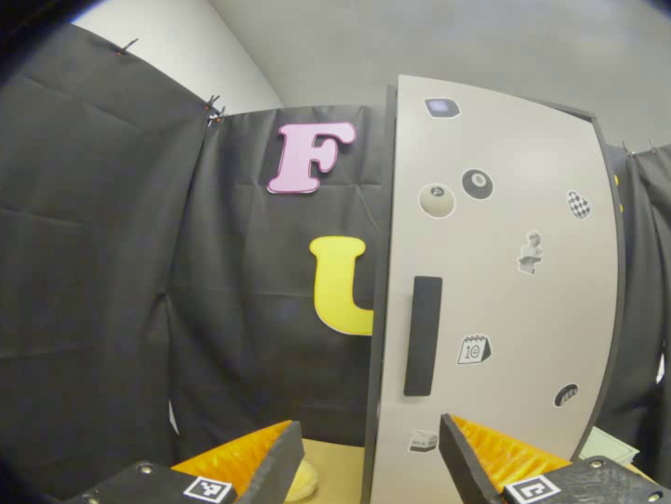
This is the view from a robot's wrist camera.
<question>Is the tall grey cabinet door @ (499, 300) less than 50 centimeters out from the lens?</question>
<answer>Yes</answer>
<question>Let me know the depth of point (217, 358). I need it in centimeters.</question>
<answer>87.1</answer>
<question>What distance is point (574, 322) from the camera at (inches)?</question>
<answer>11.7</answer>
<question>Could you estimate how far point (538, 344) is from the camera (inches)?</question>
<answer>12.0</answer>
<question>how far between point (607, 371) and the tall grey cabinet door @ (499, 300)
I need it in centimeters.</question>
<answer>23.7</answer>
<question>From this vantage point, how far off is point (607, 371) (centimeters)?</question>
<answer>25.9</answer>
